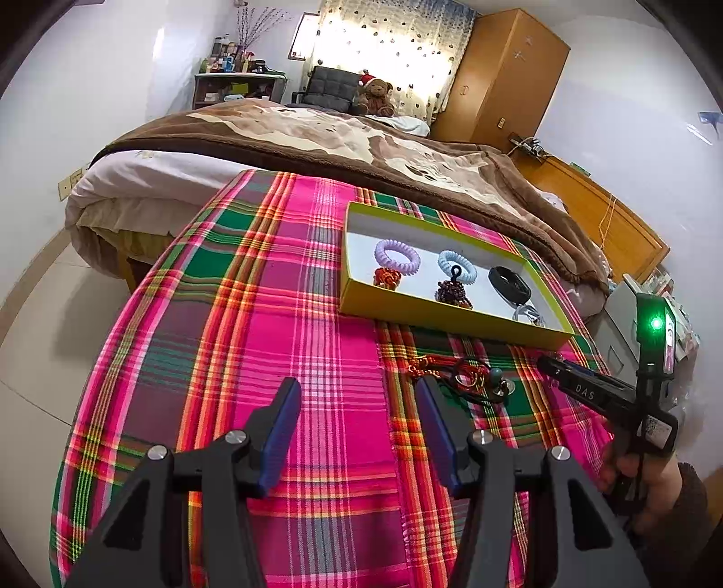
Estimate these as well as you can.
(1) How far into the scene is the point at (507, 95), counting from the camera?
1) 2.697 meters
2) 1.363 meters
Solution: 2) 1.363 meters
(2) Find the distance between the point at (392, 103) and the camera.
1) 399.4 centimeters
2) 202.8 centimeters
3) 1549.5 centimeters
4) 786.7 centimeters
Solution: 2) 202.8 centimeters
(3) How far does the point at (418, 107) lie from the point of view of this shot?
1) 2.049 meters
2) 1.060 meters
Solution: 1) 2.049 meters
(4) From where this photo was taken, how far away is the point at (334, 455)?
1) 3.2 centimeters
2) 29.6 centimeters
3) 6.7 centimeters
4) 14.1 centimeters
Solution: 4) 14.1 centimeters
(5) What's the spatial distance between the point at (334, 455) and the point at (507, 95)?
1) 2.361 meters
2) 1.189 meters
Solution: 1) 2.361 meters
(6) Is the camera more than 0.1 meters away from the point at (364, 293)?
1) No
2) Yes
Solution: 2) Yes
